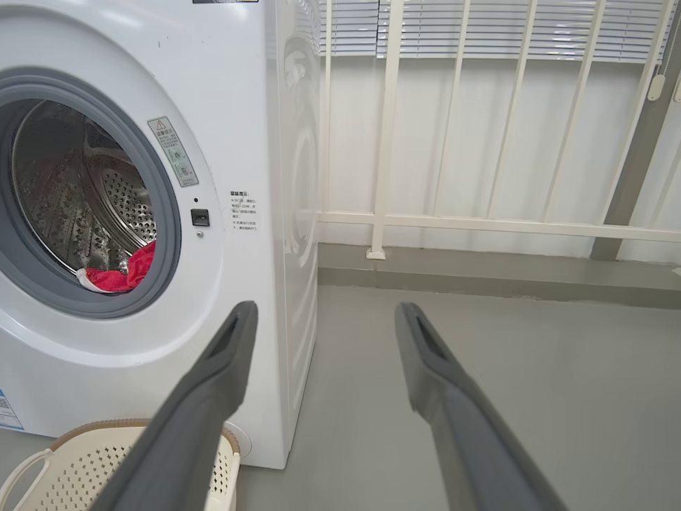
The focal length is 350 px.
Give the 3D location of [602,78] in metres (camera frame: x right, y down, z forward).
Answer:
(0.952, -0.643, 1.354)

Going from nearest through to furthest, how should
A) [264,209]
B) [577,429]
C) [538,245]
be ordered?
1. [264,209]
2. [577,429]
3. [538,245]

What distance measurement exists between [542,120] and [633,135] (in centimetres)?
29.1

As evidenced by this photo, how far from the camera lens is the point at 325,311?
3.924 feet

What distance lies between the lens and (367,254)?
1.47m

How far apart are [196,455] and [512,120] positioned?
1441 mm

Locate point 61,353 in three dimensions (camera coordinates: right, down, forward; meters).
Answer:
(-0.467, 0.162, 0.533)

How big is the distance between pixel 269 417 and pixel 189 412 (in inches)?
21.17

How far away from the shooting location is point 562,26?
1220 millimetres

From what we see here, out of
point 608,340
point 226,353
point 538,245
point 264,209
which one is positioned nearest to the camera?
point 226,353

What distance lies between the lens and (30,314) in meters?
0.53

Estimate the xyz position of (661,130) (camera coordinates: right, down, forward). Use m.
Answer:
(1.173, -0.455, 1.348)

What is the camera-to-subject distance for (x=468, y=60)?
134.8 cm

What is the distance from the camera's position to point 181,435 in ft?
0.20

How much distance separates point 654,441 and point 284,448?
0.78m

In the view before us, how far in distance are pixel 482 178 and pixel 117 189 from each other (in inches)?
50.78

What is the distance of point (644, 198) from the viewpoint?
4.684 ft

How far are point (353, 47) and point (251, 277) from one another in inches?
46.34

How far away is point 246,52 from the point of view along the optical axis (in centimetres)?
36.5

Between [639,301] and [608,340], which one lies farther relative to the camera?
[639,301]

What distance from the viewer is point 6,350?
1.749 ft

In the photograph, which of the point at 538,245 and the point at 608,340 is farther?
the point at 538,245

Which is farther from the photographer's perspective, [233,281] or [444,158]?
[444,158]
